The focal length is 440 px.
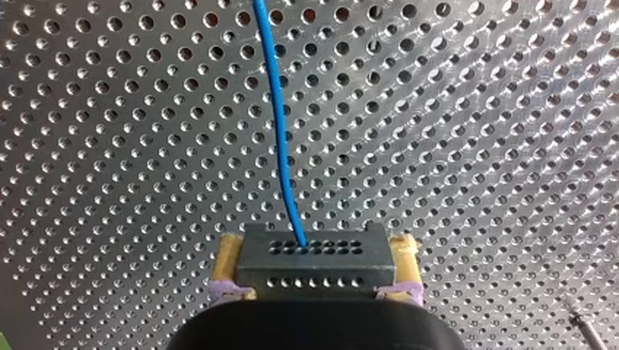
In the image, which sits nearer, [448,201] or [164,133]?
[164,133]

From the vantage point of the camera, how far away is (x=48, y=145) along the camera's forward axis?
12.53 inches

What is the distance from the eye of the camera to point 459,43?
273mm

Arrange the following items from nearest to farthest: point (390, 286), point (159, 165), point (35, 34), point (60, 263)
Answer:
point (390, 286) → point (35, 34) → point (159, 165) → point (60, 263)

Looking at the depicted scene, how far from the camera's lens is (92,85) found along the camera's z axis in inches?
11.55

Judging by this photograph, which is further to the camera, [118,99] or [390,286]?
[118,99]

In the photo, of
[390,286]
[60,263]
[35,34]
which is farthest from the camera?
[60,263]

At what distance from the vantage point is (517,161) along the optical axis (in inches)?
12.44

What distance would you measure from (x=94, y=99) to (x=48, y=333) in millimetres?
263

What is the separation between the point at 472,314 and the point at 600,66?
23.2cm

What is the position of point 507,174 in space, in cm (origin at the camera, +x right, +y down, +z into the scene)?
(14.6, -1.0, 32.8)

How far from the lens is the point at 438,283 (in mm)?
383

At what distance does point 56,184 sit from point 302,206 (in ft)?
0.619

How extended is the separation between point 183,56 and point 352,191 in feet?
0.503

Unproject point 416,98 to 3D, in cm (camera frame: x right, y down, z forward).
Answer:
(7.0, -5.9, 29.2)

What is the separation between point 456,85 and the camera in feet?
0.943

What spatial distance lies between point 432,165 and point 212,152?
0.526ft

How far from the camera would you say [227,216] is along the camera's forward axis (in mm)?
350

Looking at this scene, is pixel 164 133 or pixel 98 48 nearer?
pixel 98 48

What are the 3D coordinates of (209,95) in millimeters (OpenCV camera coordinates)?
(-69, -63, 300)

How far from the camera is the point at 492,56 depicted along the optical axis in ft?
0.907

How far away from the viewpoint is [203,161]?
1.064 ft

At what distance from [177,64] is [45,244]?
204mm
